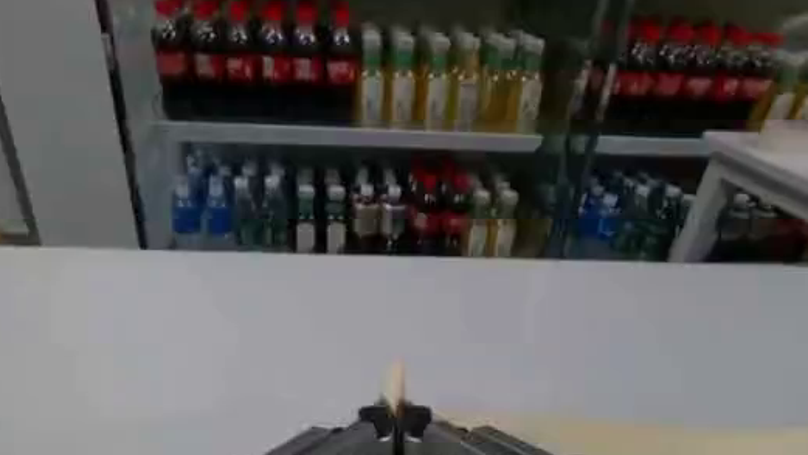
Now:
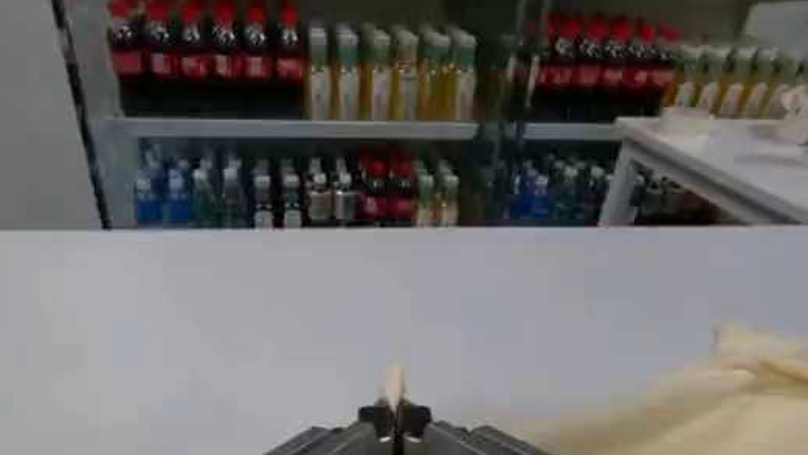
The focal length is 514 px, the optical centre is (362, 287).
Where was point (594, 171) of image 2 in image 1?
[669, 190]
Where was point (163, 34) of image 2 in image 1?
[209, 35]
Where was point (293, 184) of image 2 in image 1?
[339, 195]
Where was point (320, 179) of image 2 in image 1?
[367, 191]
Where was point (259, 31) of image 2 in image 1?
[309, 32]
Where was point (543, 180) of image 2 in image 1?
[610, 199]
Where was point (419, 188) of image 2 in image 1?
[474, 204]
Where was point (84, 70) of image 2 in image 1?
[126, 72]
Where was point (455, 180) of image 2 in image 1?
[513, 196]
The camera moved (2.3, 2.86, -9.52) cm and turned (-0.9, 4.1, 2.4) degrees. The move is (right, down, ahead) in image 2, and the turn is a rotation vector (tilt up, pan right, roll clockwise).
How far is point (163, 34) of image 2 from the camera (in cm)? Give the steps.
In image 1: (209, 35)
Lens distortion: small
With the camera's turn undone = (209, 35) rotated by (0.9, -4.1, -2.4) degrees = (156, 26)
Parallax in y = 26 - 34 = -8 px, too small to triangulate
Estimated depth ≈ 111.5 cm
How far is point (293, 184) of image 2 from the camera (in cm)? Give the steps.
In image 1: (339, 195)
Lens distortion: small
With the camera's turn undone = (339, 195) rotated by (0.9, -4.1, -2.4) degrees = (298, 188)
Parallax in x = 298 - 293 = 5 px, too small to triangulate
Estimated depth ≈ 131.3 cm
